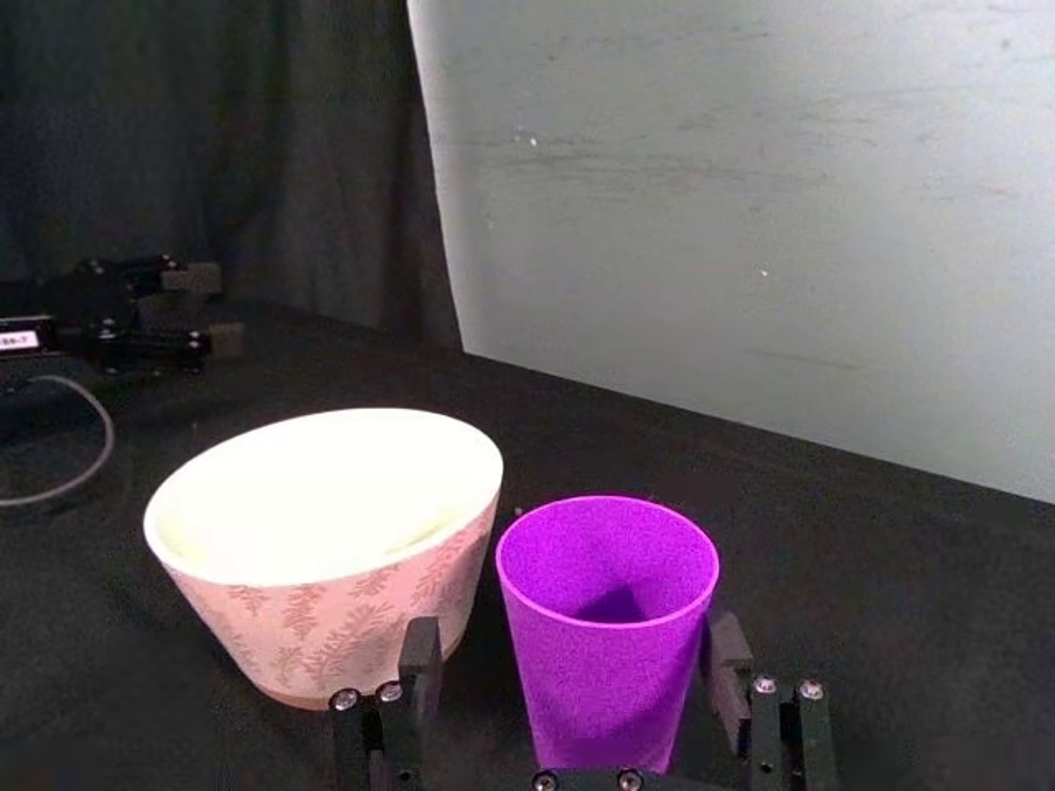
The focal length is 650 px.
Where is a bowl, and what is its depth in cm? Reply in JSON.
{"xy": [315, 544], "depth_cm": 30.9}
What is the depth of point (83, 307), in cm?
35.5
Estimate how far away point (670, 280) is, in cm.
78.4
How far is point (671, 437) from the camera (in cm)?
44.4
